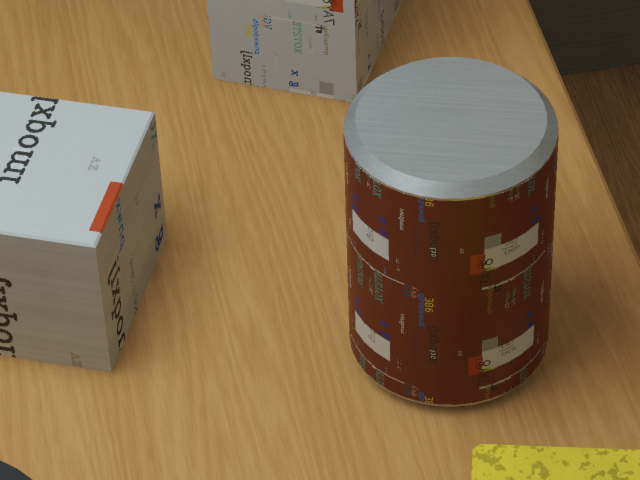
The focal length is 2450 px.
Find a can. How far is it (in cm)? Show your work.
Location: (450, 229)
Endpoints: (451, 57), (451, 405)
Span in pixels = 405 − 57 = 348 px
Physical span ≈ 12.6 cm
Depth = focal length × physical span ÷ span in pixels = 2450 × 12.6 ÷ 348 = 88.7 cm
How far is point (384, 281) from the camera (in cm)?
85.7
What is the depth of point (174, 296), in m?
0.940
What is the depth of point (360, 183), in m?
0.837
